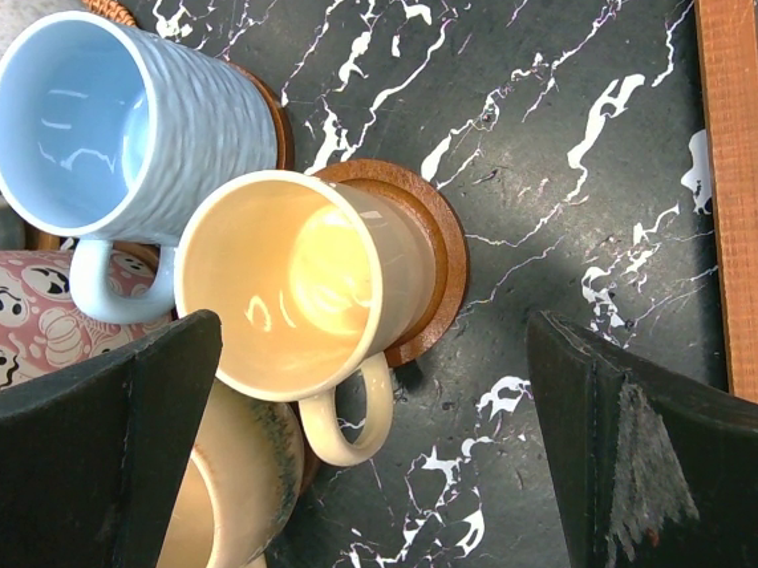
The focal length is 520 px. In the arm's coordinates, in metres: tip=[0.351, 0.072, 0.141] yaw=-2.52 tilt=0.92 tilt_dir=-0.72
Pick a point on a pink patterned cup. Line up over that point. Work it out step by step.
Pink patterned cup: at (28, 316)
Going straight down, the gripper lands at: (405, 308)
Offset right in the image ≈ -0.157 m
Offset up in the image ≈ -0.007 m
Image right, in the arm's axes = (cos(yaw), sin(yaw)) = (cos(-2.52), sin(-2.52)) = (-0.813, -0.582)
Image up, in the arm's axes = (-sin(yaw), cos(yaw)) = (0.582, -0.813)
Move = offset right * image right + offset up * image up = -0.157 * (-0.813, -0.582) + (-0.007) * (0.582, -0.813) = (0.124, 0.097) m
New position = tip + move = (0.351, 0.072) + (0.124, 0.097) = (0.475, 0.169) m
Length of the move = sqrt(0.124^2 + 0.097^2) = 0.157 m
Lined up before the move (within 0.02 m)? 0.157 >= 0.02, so no
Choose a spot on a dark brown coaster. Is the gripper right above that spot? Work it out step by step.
Dark brown coaster: at (441, 254)
Going straight down, the gripper lands at: (405, 308)
Offset right in the image ≈ -0.001 m
Offset up in the image ≈ 0.021 m
Image right, in the arm's axes = (cos(yaw), sin(yaw)) = (cos(-2.52), sin(-2.52)) = (-0.813, -0.582)
Image up, in the arm's axes = (-sin(yaw), cos(yaw)) = (0.582, -0.813)
Move = offset right * image right + offset up * image up = -0.001 * (-0.813, -0.582) + 0.021 * (0.582, -0.813) = (0.013, -0.016) m
New position = tip + move = (0.351, 0.072) + (0.013, -0.016) = (0.364, 0.056) m
Length of the move = sqrt(0.013^2 + (-0.016)^2) = 0.021 m
Lined up (within 0.02 m)? 0.021 >= 0.02, so no
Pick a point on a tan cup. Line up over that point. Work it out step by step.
Tan cup: at (235, 494)
Going straight down, the gripper lands at: (405, 308)
Offset right in the image ≈ -0.071 m
Offset up in the image ≈ -0.077 m
Image right, in the arm's axes = (cos(yaw), sin(yaw)) = (cos(-2.52), sin(-2.52)) = (-0.813, -0.582)
Image up, in the arm's axes = (-sin(yaw), cos(yaw)) = (0.582, -0.813)
Move = offset right * image right + offset up * image up = -0.071 * (-0.813, -0.582) + (-0.077) * (0.582, -0.813) = (0.013, 0.104) m
New position = tip + move = (0.351, 0.072) + (0.013, 0.104) = (0.364, 0.176) m
Length of the move = sqrt(0.013^2 + 0.104^2) = 0.105 m
Lined up before the move (within 0.02 m)? 0.105 >= 0.02, so no
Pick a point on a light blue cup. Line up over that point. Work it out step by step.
Light blue cup: at (109, 122)
Going straight down, the gripper lands at: (405, 308)
Offset right in the image ≈ -0.164 m
Offset up in the image ≈ 0.087 m
Image right, in the arm's axes = (cos(yaw), sin(yaw)) = (cos(-2.52), sin(-2.52)) = (-0.813, -0.582)
Image up, in the arm's axes = (-sin(yaw), cos(yaw)) = (0.582, -0.813)
Move = offset right * image right + offset up * image up = -0.164 * (-0.813, -0.582) + 0.087 * (0.582, -0.813) = (0.184, 0.025) m
New position = tip + move = (0.351, 0.072) + (0.184, 0.025) = (0.535, 0.097) m
Length of the move = sqrt(0.184^2 + 0.025^2) = 0.186 m
Lined up before the move (within 0.02 m)? 0.186 >= 0.02, so no
